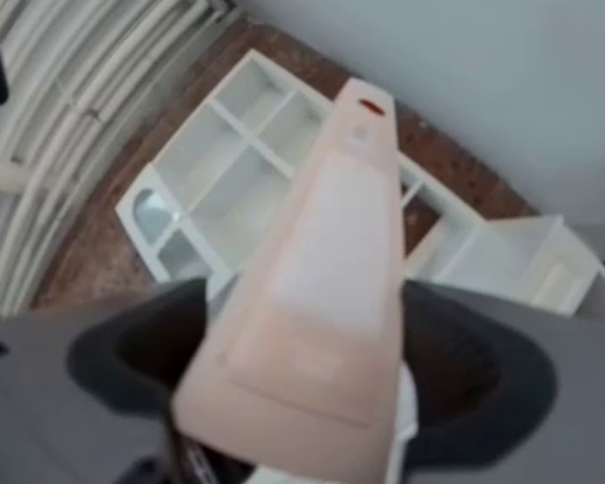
1. Camera distance of the surface at (119, 63)?
about 93.8 centimetres
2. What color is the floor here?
Reddish brown
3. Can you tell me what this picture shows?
A blurry close view of a pale pink tapered object between dark gripper fingers, with white compartmented pieces on the floor behind it.
4. Give me the difference in range between the surface at (225, 143) and the point at pixel (318, 277), the first being farther.
about 106.5 centimetres
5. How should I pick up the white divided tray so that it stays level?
Hold opposite sides and lift evenly
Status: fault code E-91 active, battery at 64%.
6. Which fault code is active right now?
The active fault code is E-91.
